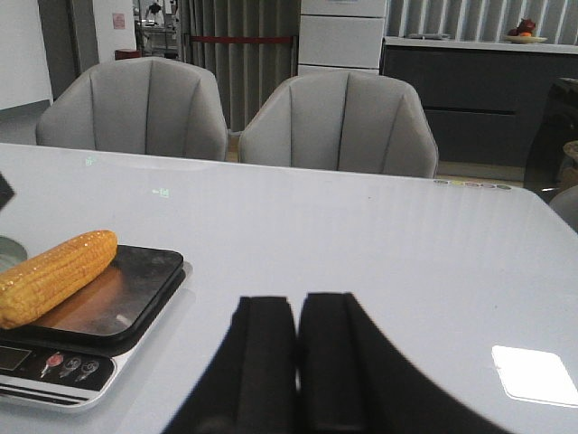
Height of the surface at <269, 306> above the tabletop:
20.2 centimetres.
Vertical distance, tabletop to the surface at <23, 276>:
7.5 centimetres.
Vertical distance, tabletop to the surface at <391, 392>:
21.0 centimetres.
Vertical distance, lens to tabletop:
26.5 centimetres.
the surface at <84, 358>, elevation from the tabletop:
2.5 centimetres.
